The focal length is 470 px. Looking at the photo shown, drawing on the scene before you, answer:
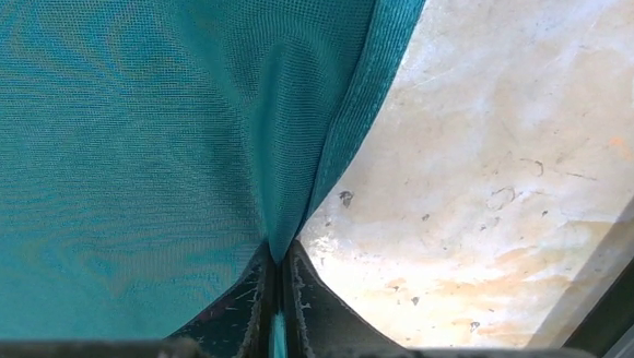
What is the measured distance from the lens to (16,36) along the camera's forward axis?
100 millimetres

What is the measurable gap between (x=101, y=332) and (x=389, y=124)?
0.427 ft

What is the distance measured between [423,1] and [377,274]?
9.1 cm

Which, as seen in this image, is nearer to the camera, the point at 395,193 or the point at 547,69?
the point at 547,69

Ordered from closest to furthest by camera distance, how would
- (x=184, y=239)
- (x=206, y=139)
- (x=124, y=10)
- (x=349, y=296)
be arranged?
1. (x=124, y=10)
2. (x=206, y=139)
3. (x=184, y=239)
4. (x=349, y=296)

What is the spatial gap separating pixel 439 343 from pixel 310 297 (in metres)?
0.113

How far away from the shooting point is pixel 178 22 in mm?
101

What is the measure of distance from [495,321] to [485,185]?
7.0 cm

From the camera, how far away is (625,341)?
0.157 meters

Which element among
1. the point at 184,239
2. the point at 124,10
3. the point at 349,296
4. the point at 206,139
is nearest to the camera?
the point at 124,10

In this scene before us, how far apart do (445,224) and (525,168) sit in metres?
0.028

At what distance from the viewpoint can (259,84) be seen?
111 millimetres

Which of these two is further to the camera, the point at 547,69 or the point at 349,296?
the point at 349,296

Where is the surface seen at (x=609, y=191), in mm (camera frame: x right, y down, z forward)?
(85, 4, 141)

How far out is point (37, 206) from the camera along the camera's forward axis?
13.1 cm

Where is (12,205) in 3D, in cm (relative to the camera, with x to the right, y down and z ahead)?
(-8.8, 0.8, 13.1)

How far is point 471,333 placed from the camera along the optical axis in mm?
184

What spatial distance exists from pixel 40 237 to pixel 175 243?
41mm

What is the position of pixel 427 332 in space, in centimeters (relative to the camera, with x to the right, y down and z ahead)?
(4.2, 5.9, 18.3)

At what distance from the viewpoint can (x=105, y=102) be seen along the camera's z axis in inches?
4.42

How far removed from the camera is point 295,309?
0.088 metres

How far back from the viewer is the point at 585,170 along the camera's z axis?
0.135 m

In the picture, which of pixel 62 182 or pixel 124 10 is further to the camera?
pixel 62 182
